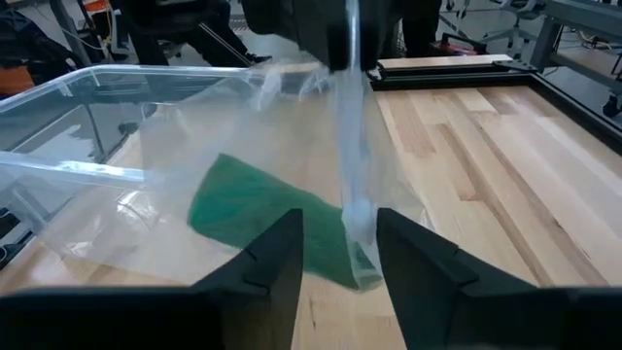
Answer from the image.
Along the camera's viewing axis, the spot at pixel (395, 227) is 9 cm out.
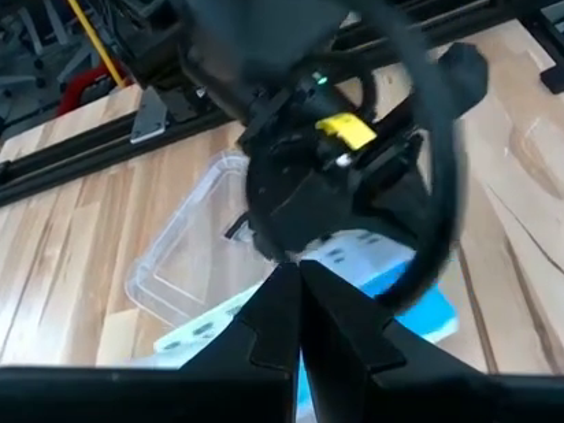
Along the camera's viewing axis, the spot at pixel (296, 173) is 21 cm out.
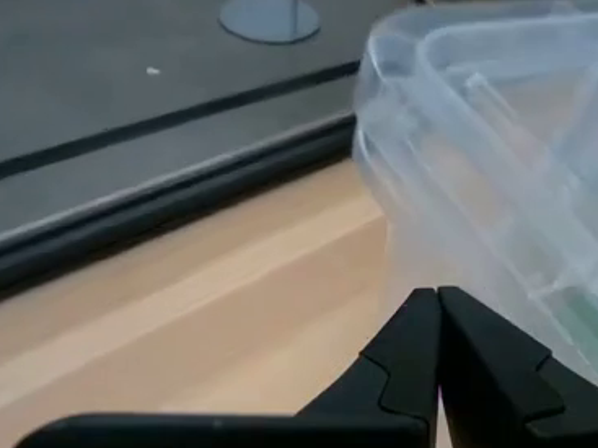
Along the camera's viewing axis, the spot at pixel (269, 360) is 26 cm out.
